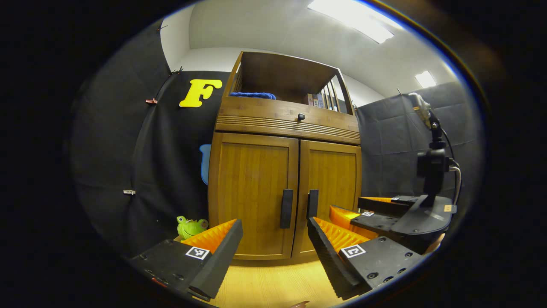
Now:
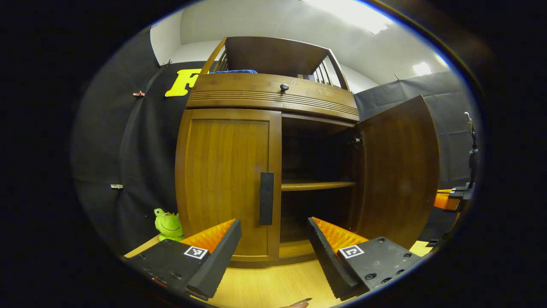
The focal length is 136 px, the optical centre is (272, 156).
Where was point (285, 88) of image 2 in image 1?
[301, 117]
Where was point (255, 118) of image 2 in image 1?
[277, 144]
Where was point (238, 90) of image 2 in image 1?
[261, 117]
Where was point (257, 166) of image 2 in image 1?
[278, 183]
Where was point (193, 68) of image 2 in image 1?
[206, 78]
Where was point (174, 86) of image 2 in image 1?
[188, 96]
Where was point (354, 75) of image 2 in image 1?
[357, 87]
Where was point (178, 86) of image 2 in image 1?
[192, 96]
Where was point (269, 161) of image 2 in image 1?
[288, 180]
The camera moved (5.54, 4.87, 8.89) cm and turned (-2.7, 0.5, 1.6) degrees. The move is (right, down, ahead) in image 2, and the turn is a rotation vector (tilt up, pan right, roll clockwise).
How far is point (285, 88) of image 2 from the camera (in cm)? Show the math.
Match in image 1: (301, 117)
Lens distortion: too large to triangulate
Depth by eye ≈ 34.9 cm
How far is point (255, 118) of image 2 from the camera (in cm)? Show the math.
Match in image 1: (277, 144)
Lens distortion: too large to triangulate
Depth by eye ≈ 34.0 cm
